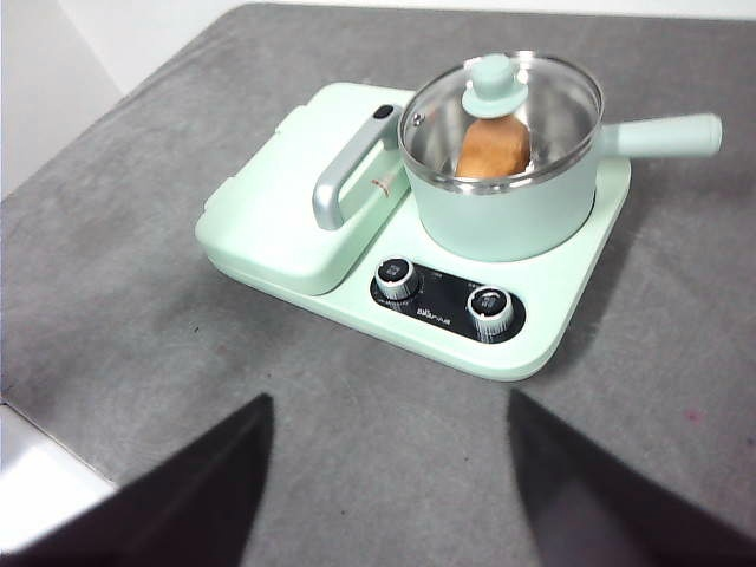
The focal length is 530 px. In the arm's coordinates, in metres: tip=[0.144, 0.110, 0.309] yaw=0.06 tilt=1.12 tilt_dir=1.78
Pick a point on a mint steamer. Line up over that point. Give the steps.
Mint steamer: pixel (501, 207)
Going straight down, the gripper lands: below the picture
Gap right in the picture ~ 0.037 m
Gap up in the picture ~ 0.237 m
Picture right, in the arm's axes = (cos(yaw), sin(yaw)) = (cos(0.06), sin(0.06)) = (0.998, 0.060)
Picture up, in the arm's axes = (-sin(yaw), cos(yaw)) = (-0.060, 0.998)
Move = gap right * picture right + gap up * picture up = 0.037 * (0.998, 0.060) + 0.237 * (-0.060, 0.998) = (0.023, 0.239) m
New position = tip + move = (0.144, 0.110) + (0.023, 0.239) = (0.167, 0.349) m
Length of the move = sqrt(0.023**2 + 0.239**2) = 0.240 m
Lined up before moving (within 0.02 m)? 0.240 >= 0.02, so no
